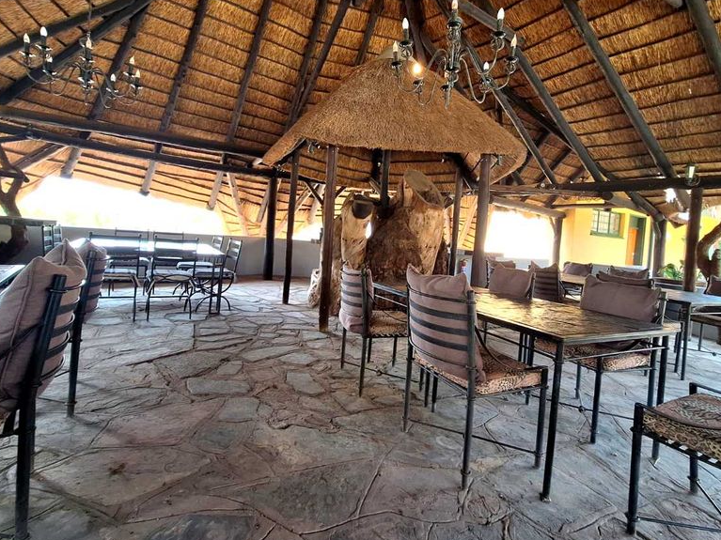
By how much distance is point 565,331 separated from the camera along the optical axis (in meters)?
2.04

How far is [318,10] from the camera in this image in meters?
6.42

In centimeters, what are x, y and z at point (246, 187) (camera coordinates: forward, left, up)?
(1139, 323, 241)

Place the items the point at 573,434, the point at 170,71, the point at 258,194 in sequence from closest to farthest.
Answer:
the point at 573,434, the point at 170,71, the point at 258,194

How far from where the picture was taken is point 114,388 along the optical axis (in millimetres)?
3129

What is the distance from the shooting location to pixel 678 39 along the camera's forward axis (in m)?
4.73

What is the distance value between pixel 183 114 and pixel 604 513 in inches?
349

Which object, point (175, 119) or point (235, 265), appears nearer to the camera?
point (235, 265)

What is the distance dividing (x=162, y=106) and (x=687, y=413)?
29.4 ft

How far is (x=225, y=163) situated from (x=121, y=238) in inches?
125

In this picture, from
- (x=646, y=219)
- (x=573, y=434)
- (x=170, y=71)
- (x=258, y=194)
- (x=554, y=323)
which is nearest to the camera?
(x=554, y=323)

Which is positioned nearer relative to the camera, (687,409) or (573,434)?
(687,409)

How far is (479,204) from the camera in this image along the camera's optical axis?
5.79 metres

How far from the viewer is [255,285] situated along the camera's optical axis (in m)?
8.73

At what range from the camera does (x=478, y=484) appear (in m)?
2.12

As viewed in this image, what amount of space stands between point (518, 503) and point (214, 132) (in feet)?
28.3

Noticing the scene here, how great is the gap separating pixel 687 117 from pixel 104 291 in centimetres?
1003

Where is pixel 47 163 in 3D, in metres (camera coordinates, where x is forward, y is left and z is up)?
(9.84, 7.55, 2.62)

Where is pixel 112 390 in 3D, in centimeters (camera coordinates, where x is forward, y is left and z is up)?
(310, 182, -87)

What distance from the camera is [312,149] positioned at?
6.68m

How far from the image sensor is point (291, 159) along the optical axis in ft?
27.5

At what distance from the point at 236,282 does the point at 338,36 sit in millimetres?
5557

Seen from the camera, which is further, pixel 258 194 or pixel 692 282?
pixel 258 194
